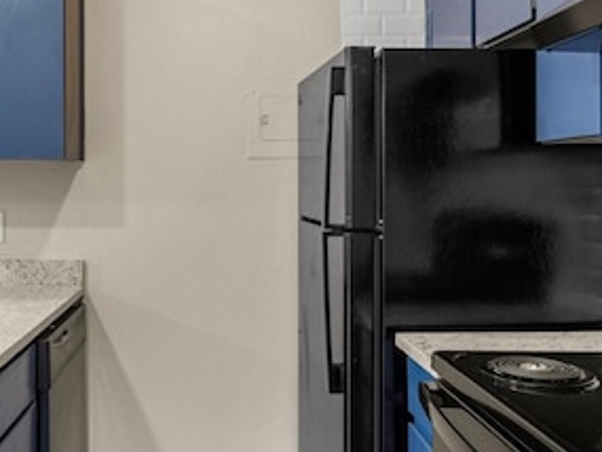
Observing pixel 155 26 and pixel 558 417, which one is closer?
pixel 558 417

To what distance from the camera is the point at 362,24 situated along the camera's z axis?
2.72 meters

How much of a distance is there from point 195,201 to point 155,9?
2.45 feet

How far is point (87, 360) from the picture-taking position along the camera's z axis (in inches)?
105

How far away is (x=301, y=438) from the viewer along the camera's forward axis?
2636 mm

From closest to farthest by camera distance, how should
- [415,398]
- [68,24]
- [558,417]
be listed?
[558,417], [415,398], [68,24]

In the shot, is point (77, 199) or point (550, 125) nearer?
point (550, 125)

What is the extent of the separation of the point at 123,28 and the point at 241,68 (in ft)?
1.56

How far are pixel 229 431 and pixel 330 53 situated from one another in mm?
1489

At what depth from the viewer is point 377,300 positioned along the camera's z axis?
6.24ft

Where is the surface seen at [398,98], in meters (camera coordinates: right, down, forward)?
(0.24, -0.33, 1.86)

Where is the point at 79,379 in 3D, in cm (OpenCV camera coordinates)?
(-80, 55, 251)

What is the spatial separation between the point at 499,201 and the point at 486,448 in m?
0.84

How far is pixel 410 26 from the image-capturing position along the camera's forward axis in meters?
2.75

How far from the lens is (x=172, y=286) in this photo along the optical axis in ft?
8.84

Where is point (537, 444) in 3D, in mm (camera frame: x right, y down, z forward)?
(352, 329, 1164)

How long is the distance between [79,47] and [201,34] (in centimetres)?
46

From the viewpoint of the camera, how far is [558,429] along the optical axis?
1168 millimetres

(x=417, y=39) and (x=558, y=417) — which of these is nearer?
(x=558, y=417)

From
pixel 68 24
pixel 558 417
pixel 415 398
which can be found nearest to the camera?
pixel 558 417

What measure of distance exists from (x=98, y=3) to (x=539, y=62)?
5.26 ft

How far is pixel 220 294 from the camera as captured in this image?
2720mm

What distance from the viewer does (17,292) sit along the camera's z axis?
2.51 metres
